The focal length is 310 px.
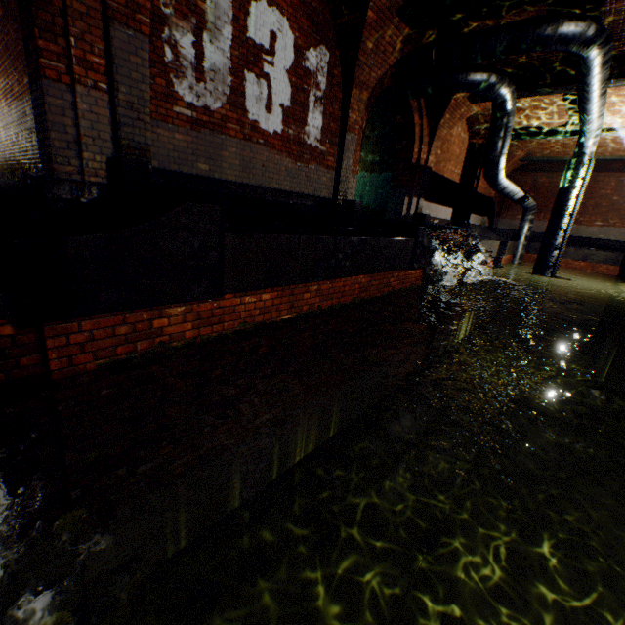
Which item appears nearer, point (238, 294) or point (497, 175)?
point (238, 294)

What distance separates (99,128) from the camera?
406 centimetres

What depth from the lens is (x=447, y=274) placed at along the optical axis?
1001 centimetres

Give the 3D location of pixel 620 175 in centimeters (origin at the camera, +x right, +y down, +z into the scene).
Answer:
(1805, -804, 1831)

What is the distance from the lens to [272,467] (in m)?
5.43

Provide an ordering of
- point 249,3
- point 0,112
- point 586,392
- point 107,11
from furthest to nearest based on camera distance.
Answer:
point 586,392, point 0,112, point 249,3, point 107,11

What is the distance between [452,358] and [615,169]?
1678 centimetres

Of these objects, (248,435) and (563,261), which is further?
(563,261)

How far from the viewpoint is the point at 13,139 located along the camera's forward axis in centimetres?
859

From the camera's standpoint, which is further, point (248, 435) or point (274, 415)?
point (274, 415)

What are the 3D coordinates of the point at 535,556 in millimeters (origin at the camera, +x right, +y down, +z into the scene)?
(4145, 4526, 5805)

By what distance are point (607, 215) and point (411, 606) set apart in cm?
2404

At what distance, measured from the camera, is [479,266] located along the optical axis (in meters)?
12.8

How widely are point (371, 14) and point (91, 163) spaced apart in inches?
235

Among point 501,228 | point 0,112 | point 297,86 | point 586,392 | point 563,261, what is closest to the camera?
point 297,86

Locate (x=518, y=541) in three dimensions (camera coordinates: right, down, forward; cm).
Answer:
(396, 442, 603)

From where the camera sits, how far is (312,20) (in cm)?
617

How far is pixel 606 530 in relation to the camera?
6.55 m

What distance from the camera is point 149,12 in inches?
158

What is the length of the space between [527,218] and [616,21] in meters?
11.9

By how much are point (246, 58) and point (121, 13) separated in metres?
2.09

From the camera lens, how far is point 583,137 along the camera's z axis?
11633 millimetres

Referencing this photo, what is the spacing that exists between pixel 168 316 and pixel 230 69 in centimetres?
457
